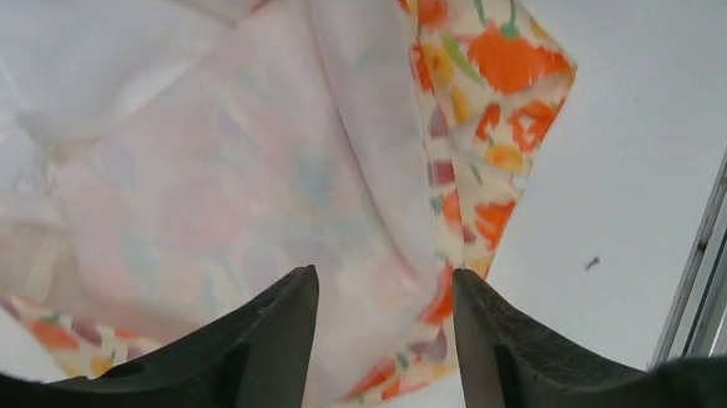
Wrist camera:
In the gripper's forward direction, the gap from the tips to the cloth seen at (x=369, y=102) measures 5 inches.
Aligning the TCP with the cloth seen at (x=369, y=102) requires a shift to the left.
